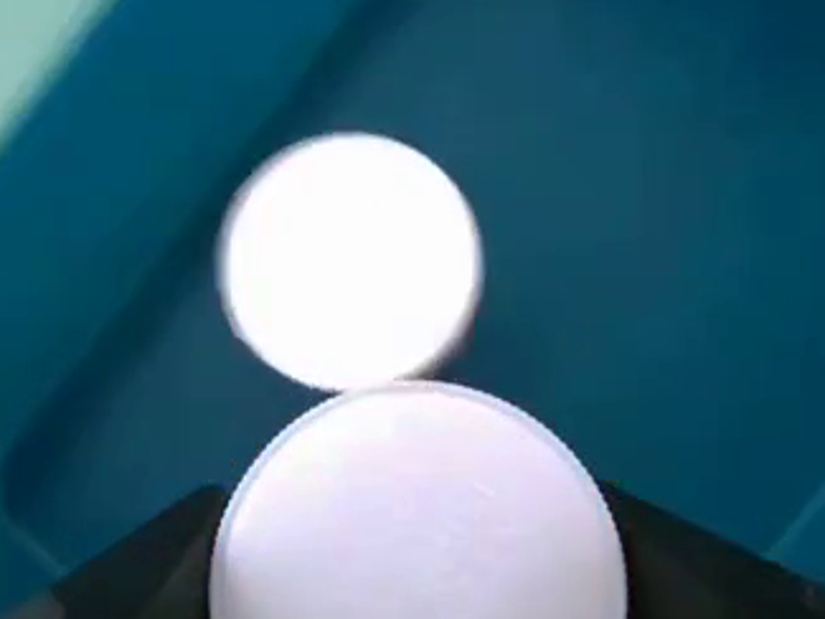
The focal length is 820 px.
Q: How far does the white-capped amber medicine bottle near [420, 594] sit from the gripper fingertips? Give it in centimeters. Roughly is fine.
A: 2cm
